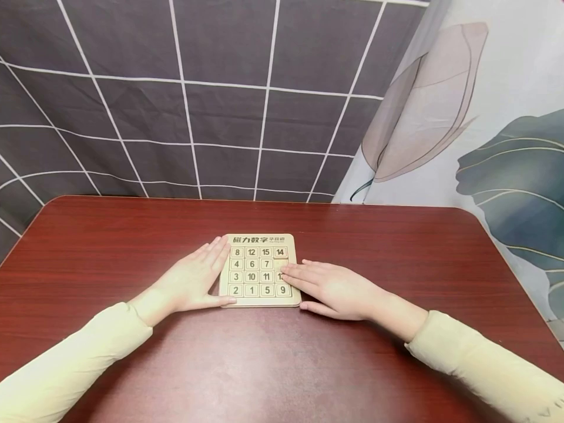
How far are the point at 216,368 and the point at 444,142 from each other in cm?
57.1

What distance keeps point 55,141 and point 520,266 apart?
0.95 metres

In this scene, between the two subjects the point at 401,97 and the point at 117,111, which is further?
the point at 401,97

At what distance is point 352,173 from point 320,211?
127 mm

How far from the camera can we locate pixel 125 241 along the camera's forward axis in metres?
0.53

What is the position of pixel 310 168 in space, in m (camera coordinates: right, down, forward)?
(0.056, -0.097, 0.561)

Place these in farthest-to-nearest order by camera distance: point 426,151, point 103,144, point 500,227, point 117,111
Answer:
point 500,227 > point 426,151 > point 103,144 > point 117,111

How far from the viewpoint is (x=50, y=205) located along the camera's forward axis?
1.879 feet

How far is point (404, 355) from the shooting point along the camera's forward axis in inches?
18.35

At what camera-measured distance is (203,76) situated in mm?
396

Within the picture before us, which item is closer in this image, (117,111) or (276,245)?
(117,111)

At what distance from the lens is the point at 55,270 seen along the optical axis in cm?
47.7

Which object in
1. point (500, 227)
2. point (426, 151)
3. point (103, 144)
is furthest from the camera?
point (500, 227)

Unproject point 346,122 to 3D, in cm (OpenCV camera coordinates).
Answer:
(10.8, -16.8, 47.8)

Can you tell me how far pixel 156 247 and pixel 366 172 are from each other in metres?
0.47

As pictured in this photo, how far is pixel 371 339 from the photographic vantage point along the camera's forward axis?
47.8 centimetres

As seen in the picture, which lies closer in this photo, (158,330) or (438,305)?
(158,330)

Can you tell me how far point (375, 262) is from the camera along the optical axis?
22.05 inches

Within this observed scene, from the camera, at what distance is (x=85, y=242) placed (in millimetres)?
516

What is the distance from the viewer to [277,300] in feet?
1.59

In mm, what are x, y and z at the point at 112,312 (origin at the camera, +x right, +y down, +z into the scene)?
(-230, 152, 357)

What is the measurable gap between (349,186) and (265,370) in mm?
431

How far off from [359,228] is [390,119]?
0.850ft
